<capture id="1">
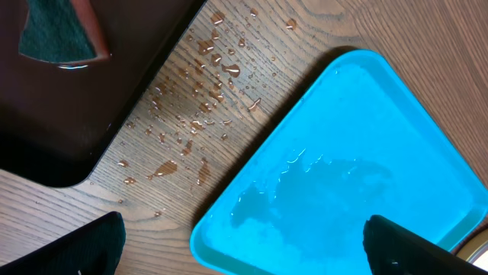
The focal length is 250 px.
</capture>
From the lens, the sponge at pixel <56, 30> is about 6.4 in away.
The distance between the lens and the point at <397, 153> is 12.6 in.
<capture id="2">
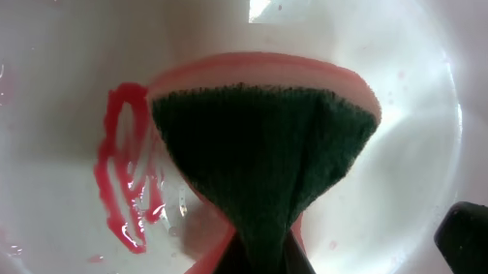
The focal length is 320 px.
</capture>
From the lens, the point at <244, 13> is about 3.6 in away.
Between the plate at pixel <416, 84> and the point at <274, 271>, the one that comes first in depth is the point at <274, 271>.
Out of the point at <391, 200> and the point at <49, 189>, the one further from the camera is the point at <391, 200>.
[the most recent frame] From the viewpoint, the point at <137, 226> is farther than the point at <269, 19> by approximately 0.8 in.
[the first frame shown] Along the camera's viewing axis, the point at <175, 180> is 10.2 in out.
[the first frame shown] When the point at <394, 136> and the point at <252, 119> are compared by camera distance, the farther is the point at <394, 136>.
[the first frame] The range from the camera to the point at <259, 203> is 11.6 in.
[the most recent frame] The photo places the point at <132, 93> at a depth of 3.7 in.
